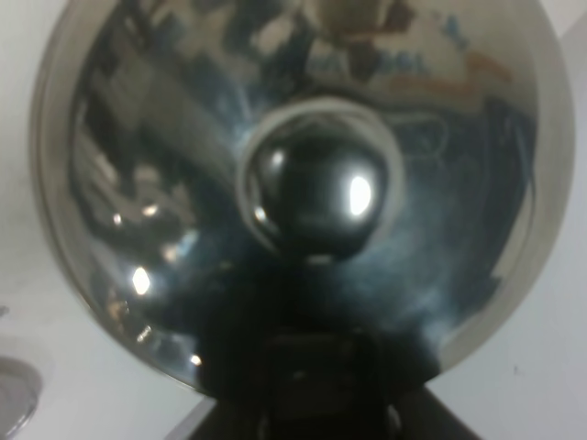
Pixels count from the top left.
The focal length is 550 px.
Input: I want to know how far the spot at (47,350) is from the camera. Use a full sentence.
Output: Looking through the camera, the spot at (47,350) is about 10.9 inches away.
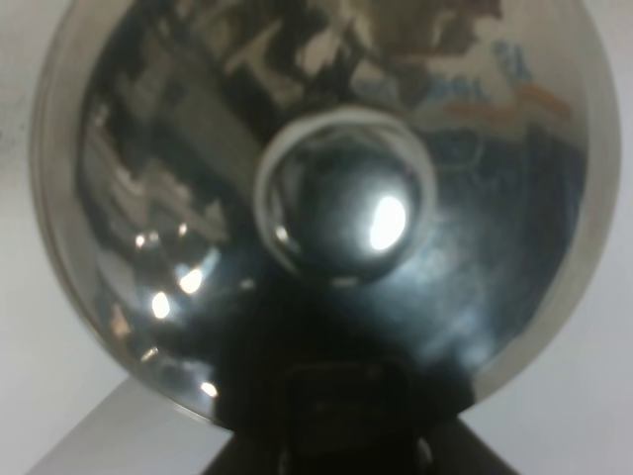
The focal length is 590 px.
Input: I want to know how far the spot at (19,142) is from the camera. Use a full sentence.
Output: Looking through the camera, the spot at (19,142) is about 8.2 inches away.
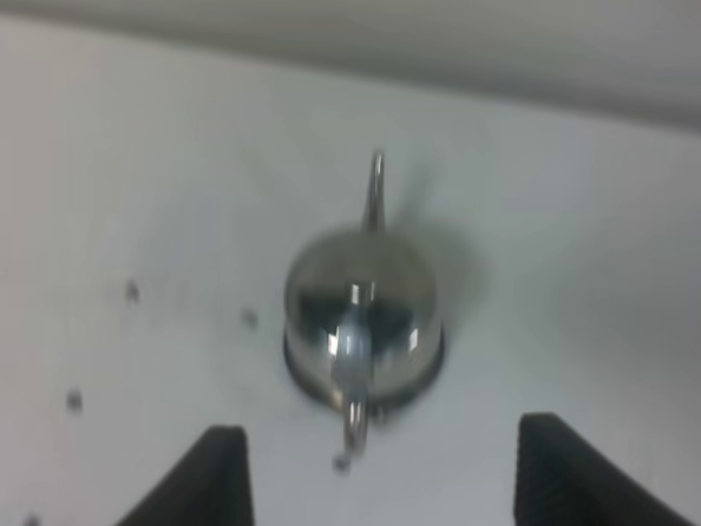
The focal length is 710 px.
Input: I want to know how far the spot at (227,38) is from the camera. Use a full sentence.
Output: Looking through the camera, the spot at (227,38) is about 22.0 inches away.
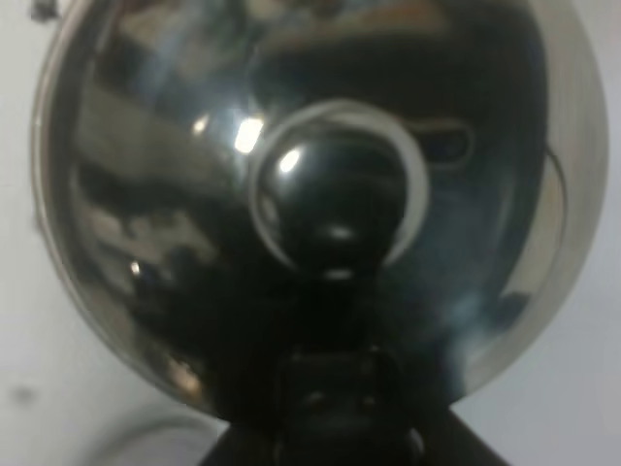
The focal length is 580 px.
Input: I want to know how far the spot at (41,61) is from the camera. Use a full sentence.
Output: Looking through the camera, the spot at (41,61) is about 8.7 inches away.
